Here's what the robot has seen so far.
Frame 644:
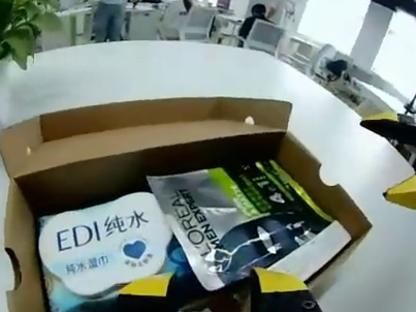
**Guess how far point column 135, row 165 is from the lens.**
Point column 135, row 165 sits about 181 millimetres away.

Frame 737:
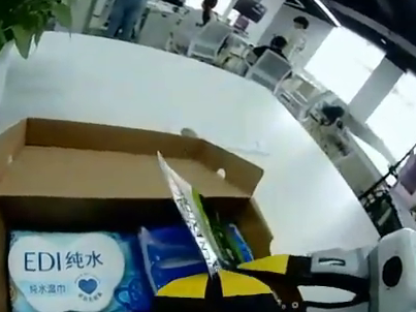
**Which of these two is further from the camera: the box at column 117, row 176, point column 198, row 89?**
Point column 198, row 89.

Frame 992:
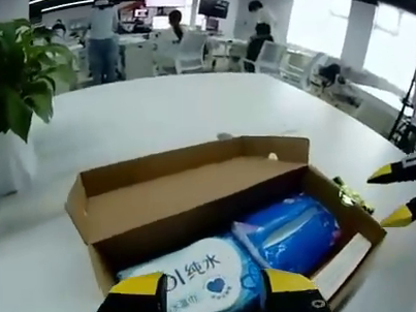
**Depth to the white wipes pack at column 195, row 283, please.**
It's 165 millimetres away.

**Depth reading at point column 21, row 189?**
About 299 millimetres from the camera.

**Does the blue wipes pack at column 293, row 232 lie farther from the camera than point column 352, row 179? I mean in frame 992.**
No.

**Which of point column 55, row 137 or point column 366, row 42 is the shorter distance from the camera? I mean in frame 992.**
Pretty sure it's point column 55, row 137.

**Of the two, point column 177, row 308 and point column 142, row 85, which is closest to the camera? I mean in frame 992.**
Going with point column 177, row 308.

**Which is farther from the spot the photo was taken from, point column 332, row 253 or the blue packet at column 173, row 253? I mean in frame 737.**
The blue packet at column 173, row 253, it's more distant.

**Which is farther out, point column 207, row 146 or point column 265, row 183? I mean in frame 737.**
Point column 265, row 183 is further.

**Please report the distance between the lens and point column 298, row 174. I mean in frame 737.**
That's 587 millimetres.

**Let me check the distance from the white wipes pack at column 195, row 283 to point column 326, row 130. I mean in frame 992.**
Roughly 635 millimetres in a straight line.

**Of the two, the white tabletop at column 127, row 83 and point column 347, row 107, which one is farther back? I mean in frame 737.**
Point column 347, row 107, by depth.

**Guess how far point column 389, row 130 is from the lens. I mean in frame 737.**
3458 millimetres, roughly.

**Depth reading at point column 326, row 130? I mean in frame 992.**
I'd estimate 627 millimetres.

